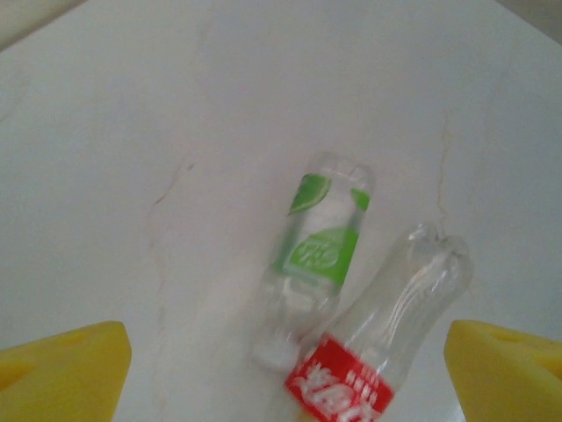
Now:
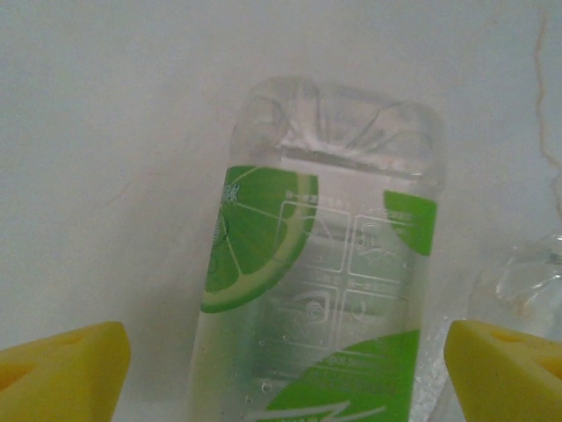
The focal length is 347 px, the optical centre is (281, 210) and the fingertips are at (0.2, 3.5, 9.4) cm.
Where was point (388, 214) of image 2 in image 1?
[351, 195]
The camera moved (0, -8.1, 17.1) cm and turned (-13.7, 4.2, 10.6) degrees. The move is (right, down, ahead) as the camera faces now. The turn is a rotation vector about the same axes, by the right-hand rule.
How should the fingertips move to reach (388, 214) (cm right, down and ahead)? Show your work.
Same point in image 1: (351, 195)
Lens distortion: small
With the camera's turn undone = (351, 195) rotated by (13.7, -4.2, -10.6) degrees = (315, 100)
Shift in y = 100 - 214 = -114 px
Pixels from centre = 100 - 210 = -110 px
Depth = (focal length * move down - pixels from centre * move ahead) / shift = (347 * (-8.1) - (-110) * 17.1) / (-114) = (-2810.7 - (-1881)) / (-114) = -929.7 / (-114) = 8.2 cm
Right of the camera = (x - centre x) * depth / focal length = (388 - 281) * 8.2 / 347 = 2.5 cm
Down from the camera = (y - centre y) * depth / focal length = (214 - 210) * 8.2 / 347 = 0.1 cm
From the fingertips = (right, down, depth) - fingertips = (2.5, 0.1, 8.2) - (0.2, 3.5, 9.4) = (2.3, -3.4, -1.2) cm
Between the fingers? no
